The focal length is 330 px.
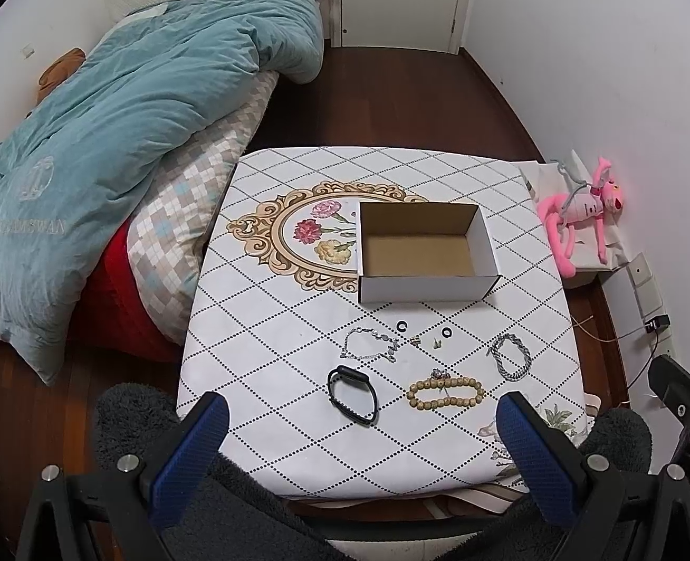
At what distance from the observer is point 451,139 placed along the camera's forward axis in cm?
129.8

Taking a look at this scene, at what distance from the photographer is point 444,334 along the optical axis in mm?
400

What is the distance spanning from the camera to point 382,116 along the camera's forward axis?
4.522ft

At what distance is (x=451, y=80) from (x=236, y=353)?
6.444 ft

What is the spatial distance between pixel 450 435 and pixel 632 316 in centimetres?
79.6

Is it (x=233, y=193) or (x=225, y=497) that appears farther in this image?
(x=233, y=193)

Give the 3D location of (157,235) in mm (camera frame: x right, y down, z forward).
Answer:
(-302, -76, 455)

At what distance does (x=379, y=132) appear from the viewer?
51.64 inches

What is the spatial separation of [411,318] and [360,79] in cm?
168.2

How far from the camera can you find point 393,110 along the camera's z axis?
1410 millimetres

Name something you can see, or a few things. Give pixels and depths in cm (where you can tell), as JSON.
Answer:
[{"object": "thin silver chain bracelet", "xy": [372, 344]}, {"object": "thick braided silver chain bracelet", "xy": [510, 358]}, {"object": "tan wooden bead bracelet", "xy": [446, 393]}, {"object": "black band-shaped bracelet", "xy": [353, 400]}, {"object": "pink plush toy", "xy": [588, 210], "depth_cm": 74.8}, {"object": "teal quilt", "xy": [111, 162], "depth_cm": 38.5}]

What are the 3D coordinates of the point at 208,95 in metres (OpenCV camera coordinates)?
(-0.269, -0.363, 0.517)

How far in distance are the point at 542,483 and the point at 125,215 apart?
579mm

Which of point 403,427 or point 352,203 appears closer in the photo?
point 403,427

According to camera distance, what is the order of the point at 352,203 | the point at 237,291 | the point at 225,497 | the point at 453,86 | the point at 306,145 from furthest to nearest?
the point at 453,86, the point at 306,145, the point at 352,203, the point at 237,291, the point at 225,497

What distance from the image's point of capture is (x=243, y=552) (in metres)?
0.21

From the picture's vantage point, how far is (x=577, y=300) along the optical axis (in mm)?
879

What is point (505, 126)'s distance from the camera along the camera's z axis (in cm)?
138.5
